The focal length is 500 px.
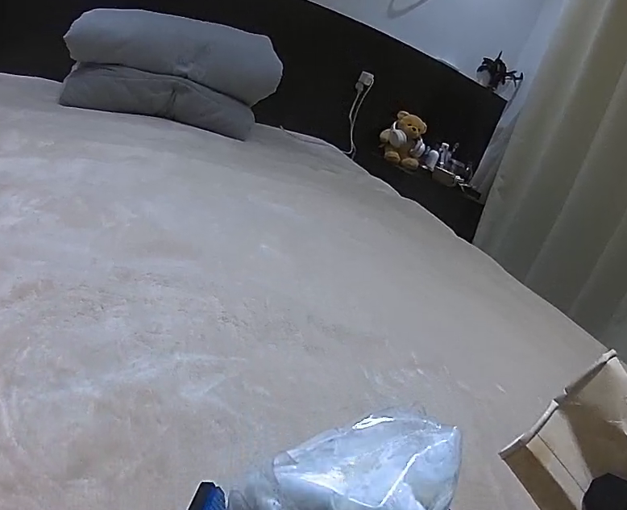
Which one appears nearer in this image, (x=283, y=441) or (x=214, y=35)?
(x=283, y=441)

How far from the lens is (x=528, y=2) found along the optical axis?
2271mm

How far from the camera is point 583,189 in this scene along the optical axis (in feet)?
5.817

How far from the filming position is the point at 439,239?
42.03 inches

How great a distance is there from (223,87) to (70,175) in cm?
95.7

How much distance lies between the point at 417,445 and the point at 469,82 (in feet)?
8.306

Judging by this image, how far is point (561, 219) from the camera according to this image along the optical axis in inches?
72.80

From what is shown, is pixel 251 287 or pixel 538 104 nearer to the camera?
pixel 251 287

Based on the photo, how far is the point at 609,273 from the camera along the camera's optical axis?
1545mm

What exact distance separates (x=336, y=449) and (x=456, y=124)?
2.505 meters

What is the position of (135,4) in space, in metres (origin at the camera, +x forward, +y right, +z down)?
(1.668, -0.662, -1.001)

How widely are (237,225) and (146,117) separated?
3.076 feet

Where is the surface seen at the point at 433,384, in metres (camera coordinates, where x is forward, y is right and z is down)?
(0.442, 0.112, 0.117)

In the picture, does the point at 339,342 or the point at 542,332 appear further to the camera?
the point at 542,332

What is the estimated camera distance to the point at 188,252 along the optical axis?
1.691 feet

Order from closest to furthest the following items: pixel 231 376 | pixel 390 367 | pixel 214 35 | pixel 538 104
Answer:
pixel 231 376
pixel 390 367
pixel 214 35
pixel 538 104

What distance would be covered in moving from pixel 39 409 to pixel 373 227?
752mm

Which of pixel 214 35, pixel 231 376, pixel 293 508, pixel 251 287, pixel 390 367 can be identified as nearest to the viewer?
pixel 293 508

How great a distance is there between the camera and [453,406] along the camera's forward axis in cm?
41.6

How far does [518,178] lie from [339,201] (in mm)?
1339

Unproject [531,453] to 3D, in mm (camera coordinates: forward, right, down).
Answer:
(169, 86, 74)

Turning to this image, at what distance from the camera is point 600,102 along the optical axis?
5.832ft

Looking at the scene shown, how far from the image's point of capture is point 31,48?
157.8 cm
